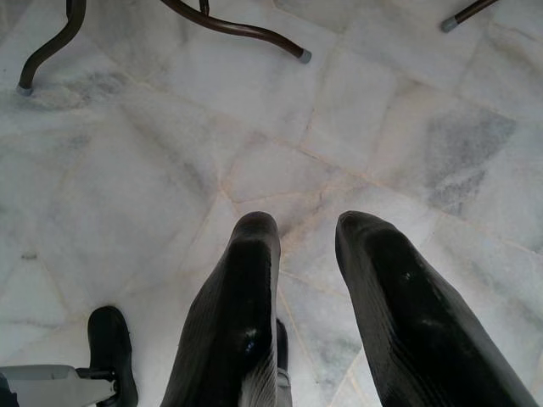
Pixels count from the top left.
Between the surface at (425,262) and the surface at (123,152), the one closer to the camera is the surface at (425,262).
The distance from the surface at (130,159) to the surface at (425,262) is 0.74 m.
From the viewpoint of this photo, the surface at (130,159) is 0.72 m away.
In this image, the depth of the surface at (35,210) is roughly 0.70 m.
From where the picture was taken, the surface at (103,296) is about 0.66 m away.
